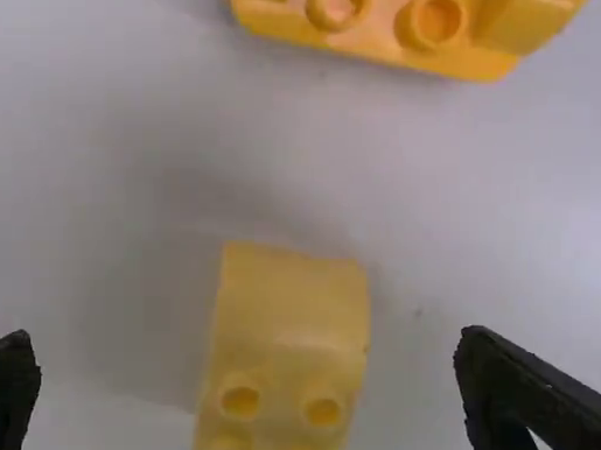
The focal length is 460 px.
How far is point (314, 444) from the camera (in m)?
0.088
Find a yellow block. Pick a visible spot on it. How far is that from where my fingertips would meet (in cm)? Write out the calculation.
Where the fingertips would meet: pixel (248, 353), depth ≈ 9.5 cm
Yellow block: pixel (289, 336), depth ≈ 8.4 cm
Forward = object depth − fingertip depth = 8.4 − 9.5 = -1.1 cm
Right of the fingertips ≈ 0.8 cm
Down from the fingertips ≈ -0.7 cm
Total distance = √(forward² + right² + down²) = √((-1.1)² + 0.8² + (-0.7)²) = 1.5 cm
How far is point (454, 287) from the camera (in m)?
0.113
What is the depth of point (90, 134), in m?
0.103
